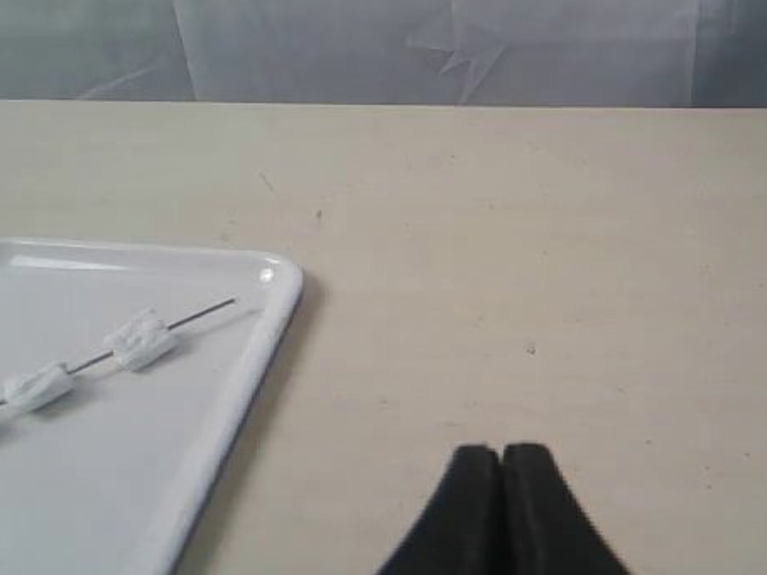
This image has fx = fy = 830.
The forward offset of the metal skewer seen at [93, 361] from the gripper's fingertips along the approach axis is 26 centimetres.
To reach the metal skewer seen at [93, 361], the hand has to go left.
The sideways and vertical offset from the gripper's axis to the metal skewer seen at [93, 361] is 19 centimetres left and 10 centimetres down.
